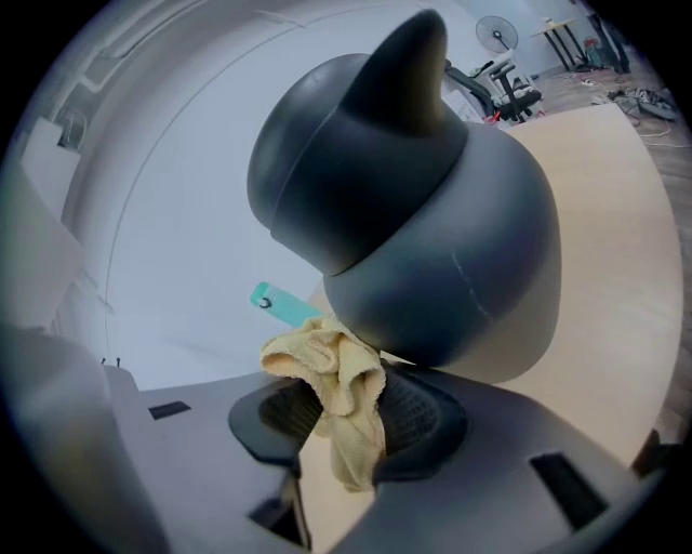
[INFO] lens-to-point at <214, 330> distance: 868 mm
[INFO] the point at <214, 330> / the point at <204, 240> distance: 561 mm
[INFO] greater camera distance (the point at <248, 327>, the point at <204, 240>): the point at <248, 327>
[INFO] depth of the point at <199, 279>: 791 mm
